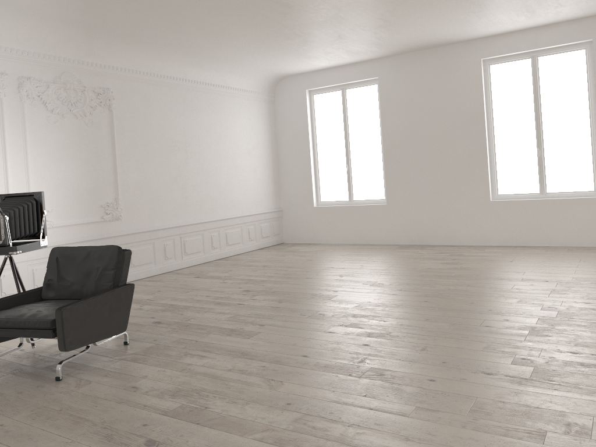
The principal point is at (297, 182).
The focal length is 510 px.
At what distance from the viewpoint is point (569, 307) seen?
5154mm

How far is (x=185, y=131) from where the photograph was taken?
31.2ft

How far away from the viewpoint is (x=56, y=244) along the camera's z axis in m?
7.22

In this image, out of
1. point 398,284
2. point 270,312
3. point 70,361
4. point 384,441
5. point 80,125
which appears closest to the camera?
point 384,441

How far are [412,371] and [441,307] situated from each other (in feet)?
6.00

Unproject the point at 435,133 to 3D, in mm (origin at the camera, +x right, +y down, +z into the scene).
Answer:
(2672, -947, 9988)

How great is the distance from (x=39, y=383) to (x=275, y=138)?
8.46 meters

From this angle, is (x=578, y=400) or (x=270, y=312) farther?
(x=270, y=312)

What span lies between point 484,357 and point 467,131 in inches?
251

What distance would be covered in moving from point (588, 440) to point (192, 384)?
2571 millimetres

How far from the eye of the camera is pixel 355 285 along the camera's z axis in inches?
270

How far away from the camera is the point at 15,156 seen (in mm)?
6841

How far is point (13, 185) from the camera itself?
679cm

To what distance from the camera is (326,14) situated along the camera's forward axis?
24.5 feet

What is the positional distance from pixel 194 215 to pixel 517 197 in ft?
19.5

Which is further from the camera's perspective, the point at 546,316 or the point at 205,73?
the point at 205,73

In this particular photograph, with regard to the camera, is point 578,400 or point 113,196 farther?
point 113,196

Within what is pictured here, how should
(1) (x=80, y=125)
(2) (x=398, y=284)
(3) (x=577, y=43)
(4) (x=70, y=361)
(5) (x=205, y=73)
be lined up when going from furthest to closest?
(5) (x=205, y=73), (3) (x=577, y=43), (1) (x=80, y=125), (2) (x=398, y=284), (4) (x=70, y=361)

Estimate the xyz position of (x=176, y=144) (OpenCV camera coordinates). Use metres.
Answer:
(-2.20, -0.69, 9.31)

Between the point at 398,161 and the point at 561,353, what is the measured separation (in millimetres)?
6698

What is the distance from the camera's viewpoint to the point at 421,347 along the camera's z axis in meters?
4.29

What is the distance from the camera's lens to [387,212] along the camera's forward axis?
34.7 ft

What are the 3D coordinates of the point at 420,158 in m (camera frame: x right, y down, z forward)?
(2.42, -0.48, 10.17)
